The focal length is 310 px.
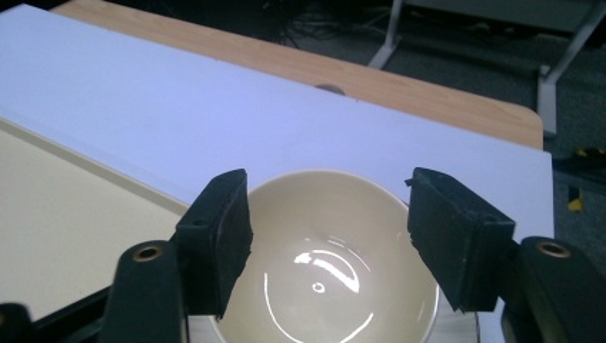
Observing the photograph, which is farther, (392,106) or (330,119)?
(392,106)

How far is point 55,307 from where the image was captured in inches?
8.46

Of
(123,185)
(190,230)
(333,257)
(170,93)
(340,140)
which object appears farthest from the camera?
(170,93)

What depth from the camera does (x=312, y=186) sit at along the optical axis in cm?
20.1

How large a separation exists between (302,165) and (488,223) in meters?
0.233

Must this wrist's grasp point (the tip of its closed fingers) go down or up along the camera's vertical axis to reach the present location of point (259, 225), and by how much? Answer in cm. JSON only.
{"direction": "down", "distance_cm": 2.8}

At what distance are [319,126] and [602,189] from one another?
4.460 feet

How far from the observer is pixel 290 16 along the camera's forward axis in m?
1.814

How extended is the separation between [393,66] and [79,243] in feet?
5.128

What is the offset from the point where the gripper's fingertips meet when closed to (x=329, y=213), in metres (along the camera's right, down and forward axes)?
(0.010, 0.023, 0.104)

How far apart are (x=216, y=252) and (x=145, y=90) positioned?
1.208 ft

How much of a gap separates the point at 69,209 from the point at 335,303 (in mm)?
236

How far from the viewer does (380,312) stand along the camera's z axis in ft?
0.657

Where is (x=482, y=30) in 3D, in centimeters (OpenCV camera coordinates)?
(104.3, -81.6, 178.8)

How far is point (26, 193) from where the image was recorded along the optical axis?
10.90 inches

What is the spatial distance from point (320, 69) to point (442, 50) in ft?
4.933

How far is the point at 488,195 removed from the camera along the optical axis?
0.270 metres

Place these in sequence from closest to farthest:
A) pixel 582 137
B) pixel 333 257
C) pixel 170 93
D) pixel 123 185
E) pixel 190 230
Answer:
pixel 190 230
pixel 333 257
pixel 123 185
pixel 170 93
pixel 582 137

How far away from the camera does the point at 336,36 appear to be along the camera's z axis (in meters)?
1.746

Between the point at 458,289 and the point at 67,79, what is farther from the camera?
the point at 67,79

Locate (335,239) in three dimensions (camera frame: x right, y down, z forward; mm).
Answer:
(24, 51, 231)

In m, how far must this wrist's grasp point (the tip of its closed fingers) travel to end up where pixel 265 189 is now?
0.083

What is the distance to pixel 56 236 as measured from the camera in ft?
0.818

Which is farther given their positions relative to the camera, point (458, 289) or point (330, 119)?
point (330, 119)

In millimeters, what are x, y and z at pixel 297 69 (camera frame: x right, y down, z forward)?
(-6, -140, 426)

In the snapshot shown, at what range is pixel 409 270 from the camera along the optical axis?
186 mm

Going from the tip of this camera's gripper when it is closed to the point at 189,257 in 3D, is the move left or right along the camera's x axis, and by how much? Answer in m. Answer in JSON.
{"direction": "left", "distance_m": 0.034}
